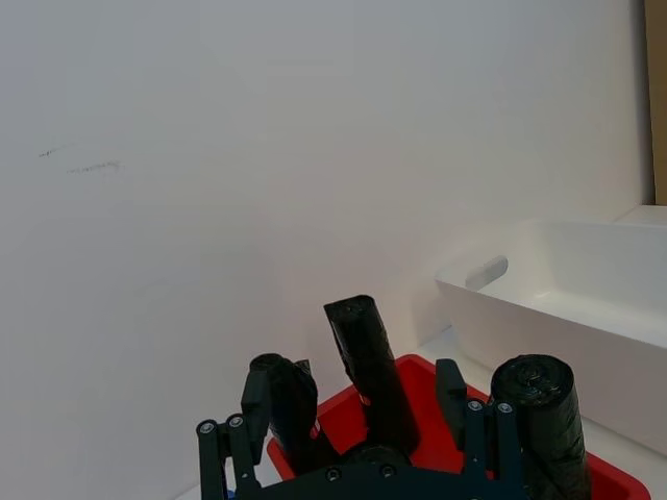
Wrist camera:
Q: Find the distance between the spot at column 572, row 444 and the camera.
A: Its depth is about 0.216 meters.
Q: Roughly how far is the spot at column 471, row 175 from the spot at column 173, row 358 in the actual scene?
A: Estimated: 0.445 meters.
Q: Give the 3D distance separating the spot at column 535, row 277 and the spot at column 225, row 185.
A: About 0.442 meters.
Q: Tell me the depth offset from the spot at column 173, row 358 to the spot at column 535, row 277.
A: 0.155 meters more distance.
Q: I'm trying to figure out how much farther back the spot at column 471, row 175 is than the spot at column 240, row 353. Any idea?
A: Estimated 0.114 meters.
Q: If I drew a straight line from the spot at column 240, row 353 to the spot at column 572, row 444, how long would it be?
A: Around 0.338 meters.
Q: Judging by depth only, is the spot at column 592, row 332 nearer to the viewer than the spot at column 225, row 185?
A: Yep
